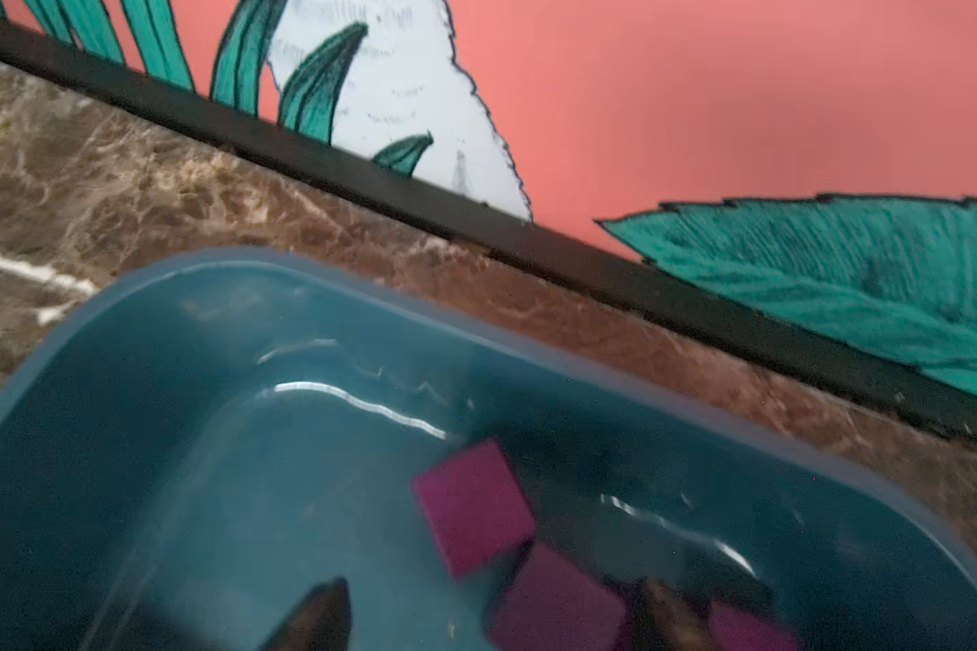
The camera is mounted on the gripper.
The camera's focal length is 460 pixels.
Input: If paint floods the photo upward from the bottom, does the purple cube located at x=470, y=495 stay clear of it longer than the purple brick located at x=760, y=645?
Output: yes
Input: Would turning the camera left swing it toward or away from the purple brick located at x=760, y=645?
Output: away from
